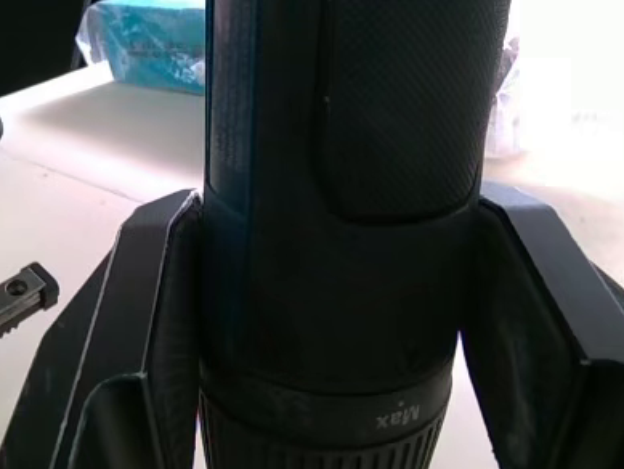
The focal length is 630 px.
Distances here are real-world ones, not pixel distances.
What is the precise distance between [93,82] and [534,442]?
74.0cm

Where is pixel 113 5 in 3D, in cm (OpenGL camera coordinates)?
(-21.9, 25.2, -66.0)

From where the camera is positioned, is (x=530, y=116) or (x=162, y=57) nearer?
(x=530, y=116)

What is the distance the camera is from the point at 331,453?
0.084 metres

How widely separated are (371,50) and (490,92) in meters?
0.017

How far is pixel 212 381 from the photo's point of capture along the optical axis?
0.280ft

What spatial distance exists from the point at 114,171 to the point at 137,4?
0.761 feet

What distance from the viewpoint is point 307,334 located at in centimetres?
7.7

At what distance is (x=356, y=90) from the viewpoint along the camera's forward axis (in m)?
0.065

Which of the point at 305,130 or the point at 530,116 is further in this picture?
the point at 530,116

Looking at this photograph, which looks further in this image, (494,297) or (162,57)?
(162,57)

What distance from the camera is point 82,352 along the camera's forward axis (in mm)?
62

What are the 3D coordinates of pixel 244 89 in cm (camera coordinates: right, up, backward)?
(-0.7, 1.6, -6.8)

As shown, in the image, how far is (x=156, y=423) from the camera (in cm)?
6.2

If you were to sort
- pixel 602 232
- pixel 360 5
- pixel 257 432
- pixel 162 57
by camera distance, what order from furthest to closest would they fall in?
1. pixel 162 57
2. pixel 602 232
3. pixel 257 432
4. pixel 360 5

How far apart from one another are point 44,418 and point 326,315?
0.033 metres

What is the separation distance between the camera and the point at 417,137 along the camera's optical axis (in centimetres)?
6.9

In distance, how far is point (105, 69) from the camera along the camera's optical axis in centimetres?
75.9

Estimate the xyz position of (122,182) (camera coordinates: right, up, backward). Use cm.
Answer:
(-15.3, 4.2, -49.7)

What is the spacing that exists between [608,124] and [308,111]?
47.2cm

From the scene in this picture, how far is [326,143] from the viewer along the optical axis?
67 millimetres

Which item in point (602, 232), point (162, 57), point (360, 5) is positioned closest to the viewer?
point (360, 5)
